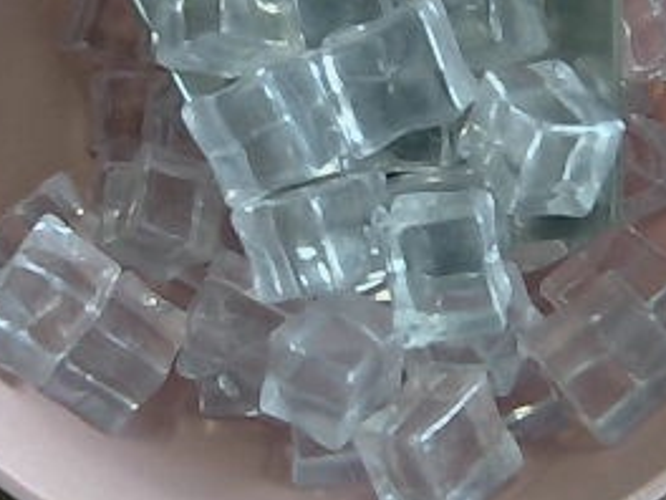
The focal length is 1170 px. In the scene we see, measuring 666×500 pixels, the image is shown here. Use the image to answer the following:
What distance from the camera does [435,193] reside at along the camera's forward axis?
0.718 feet

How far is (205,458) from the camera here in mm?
256

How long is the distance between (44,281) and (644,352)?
119mm

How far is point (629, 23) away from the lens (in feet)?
0.849

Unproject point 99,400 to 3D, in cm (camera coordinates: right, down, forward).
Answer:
(-4.8, 3.1, 24.3)

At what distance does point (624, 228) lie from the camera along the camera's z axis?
0.256m

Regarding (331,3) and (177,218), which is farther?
(177,218)

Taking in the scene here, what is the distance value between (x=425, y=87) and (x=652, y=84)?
0.273 feet

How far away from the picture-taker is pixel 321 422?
0.228 m

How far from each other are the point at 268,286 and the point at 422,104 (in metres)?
0.046

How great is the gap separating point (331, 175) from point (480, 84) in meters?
0.033

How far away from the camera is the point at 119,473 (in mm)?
233

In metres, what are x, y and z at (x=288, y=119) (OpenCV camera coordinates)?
(-0.008, -0.024, 0.217)

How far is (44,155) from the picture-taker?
28.1 centimetres

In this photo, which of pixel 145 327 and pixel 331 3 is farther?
pixel 145 327

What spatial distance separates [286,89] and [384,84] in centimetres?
1.8

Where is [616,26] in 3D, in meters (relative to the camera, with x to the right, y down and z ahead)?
(0.053, -0.042, 0.217)

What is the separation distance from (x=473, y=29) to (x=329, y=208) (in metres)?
0.044

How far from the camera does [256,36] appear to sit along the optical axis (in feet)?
0.712

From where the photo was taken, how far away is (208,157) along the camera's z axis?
22.3 cm
